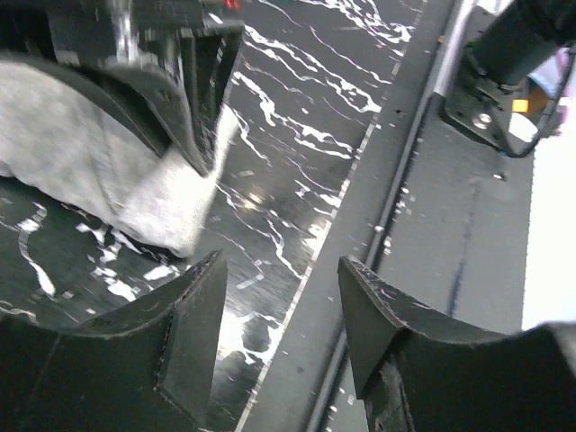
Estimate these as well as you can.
From the look of it, the cloth at [85, 171] is 189 mm from the camera.
Between point [248, 17] and point [103, 155], the object deeper in the scene is point [248, 17].
In this image, the depth of point [273, 305] is roughly 207 mm.
